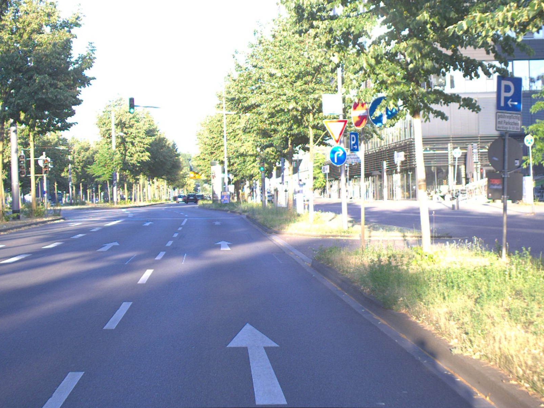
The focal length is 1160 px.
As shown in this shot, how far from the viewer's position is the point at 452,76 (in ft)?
61.8

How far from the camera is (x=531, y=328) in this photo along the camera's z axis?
411 inches

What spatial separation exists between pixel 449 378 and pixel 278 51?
38836 millimetres

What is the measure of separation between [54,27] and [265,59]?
30.1 feet

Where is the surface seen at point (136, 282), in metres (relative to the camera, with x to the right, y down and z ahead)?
(-2.17, 1.25, 18.72)

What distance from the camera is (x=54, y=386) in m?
9.02

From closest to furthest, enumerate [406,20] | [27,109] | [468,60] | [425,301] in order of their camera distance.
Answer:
[425,301] < [406,20] < [468,60] < [27,109]

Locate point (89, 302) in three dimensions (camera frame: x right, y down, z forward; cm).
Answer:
(-245, 131, 1565)

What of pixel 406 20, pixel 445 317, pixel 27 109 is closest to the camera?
pixel 445 317

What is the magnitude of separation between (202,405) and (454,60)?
10.8 metres

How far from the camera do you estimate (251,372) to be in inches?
384

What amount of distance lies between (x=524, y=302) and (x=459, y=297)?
2.31ft

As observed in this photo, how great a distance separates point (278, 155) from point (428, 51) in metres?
39.4

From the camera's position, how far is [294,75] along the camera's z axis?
39236 mm

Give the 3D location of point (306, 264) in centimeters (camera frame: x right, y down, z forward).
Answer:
(68, 118, 2290)

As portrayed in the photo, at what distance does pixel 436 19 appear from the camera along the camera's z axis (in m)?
17.1

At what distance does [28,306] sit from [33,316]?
4.21 feet

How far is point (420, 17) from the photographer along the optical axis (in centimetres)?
1856

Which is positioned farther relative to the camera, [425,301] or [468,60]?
[468,60]

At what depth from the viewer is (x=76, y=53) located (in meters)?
46.6

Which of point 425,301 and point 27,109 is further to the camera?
point 27,109

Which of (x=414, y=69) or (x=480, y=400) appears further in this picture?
(x=414, y=69)

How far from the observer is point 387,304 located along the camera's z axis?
43.3 ft
